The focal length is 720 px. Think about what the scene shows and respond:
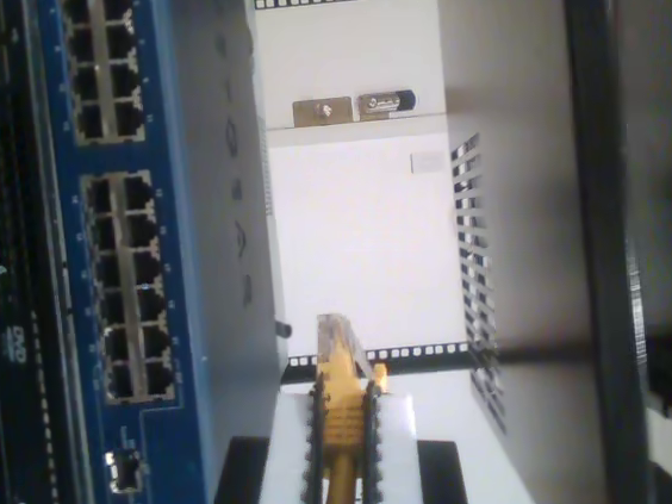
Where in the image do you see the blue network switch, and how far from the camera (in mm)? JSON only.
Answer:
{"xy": [188, 271], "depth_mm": 273}

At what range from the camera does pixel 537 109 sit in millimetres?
319

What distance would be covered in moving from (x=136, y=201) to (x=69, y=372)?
0.07 m

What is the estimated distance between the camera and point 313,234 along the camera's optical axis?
135.8cm

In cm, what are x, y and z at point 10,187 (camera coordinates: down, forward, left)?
(-2.3, 26.1, 11.5)

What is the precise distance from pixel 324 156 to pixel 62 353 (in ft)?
4.16

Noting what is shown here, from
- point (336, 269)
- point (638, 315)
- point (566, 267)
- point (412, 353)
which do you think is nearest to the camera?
point (638, 315)

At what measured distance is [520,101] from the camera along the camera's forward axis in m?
0.35

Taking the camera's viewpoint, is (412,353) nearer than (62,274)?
No

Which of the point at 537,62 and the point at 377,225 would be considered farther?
the point at 377,225

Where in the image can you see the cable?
[340,449]

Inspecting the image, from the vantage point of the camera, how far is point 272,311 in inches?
18.68

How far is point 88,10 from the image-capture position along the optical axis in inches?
10.52

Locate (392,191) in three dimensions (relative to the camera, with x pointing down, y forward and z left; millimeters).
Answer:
(-125, 1487, -116)

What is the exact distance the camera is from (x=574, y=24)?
0.26 metres

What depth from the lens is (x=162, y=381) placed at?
0.27 metres

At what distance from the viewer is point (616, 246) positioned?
257 mm

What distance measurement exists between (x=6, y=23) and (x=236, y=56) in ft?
0.58
